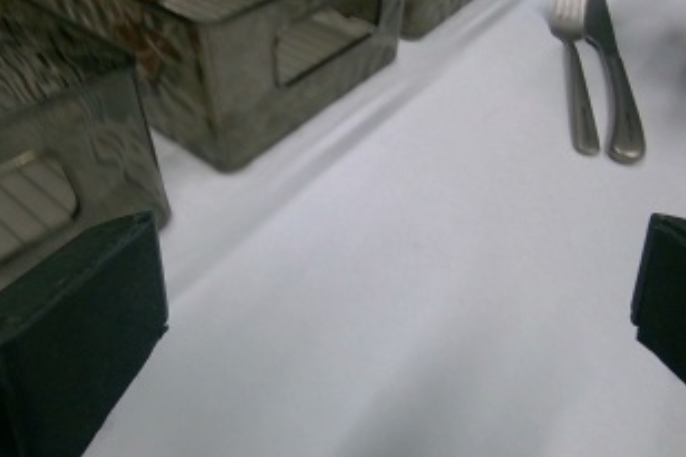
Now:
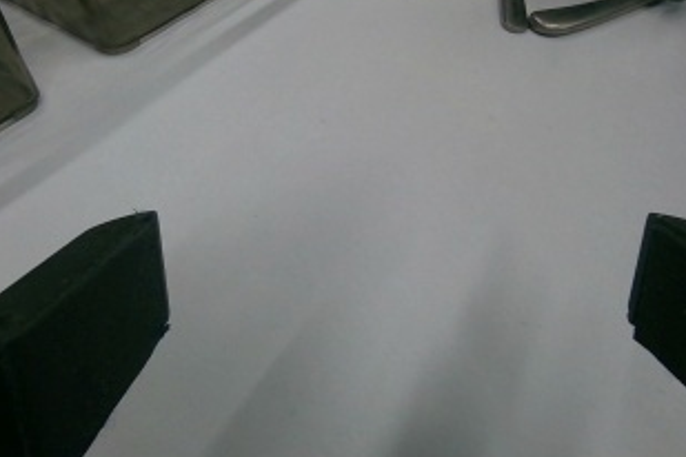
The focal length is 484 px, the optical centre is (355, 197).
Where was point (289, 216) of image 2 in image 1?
[390, 344]
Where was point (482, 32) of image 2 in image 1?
[557, 154]
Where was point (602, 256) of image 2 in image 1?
[685, 400]
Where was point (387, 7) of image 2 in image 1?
[467, 128]
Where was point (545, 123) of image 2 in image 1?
[621, 253]
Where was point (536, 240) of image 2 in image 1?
[619, 380]
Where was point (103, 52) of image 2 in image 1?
[220, 171]
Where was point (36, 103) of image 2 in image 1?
[168, 221]
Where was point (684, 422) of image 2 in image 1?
out of view
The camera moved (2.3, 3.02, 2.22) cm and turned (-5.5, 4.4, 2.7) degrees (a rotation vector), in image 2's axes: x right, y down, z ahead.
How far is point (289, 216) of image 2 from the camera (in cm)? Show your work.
Match in image 1: (390, 344)
Lens distortion: small
Without the rotation = (390, 344) rotated by (5.5, -4.4, -2.7) degrees = (358, 293)
Shift in y = 293 - 216 = 77 px
Pixels from centre = 293 - 197 = 96 px
Depth = (focal length * move down - pixels from centre * move ahead) / shift = (484 * 3.02 - 96 * 2.22) / 77 = (1461.68 - 213.12) / 77 = 1248.56 / 77 = 16.2 cm
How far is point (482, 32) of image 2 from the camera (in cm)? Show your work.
Match in image 1: (557, 154)
Lens distortion: small
Without the rotation = (557, 154) rotated by (5.5, -4.4, -2.7) degrees = (514, 100)
Shift in y = 100 - 32 = 68 px
Pixels from centre = 100 - 197 = -97 px
Depth = (focal length * move down - pixels from centre * move ahead) / shift = (484 * 3.02 - (-97) * 2.22) / 68 = (1461.68 - (-215.34)) / 68 = 1677.02 / 68 = 24.7 cm
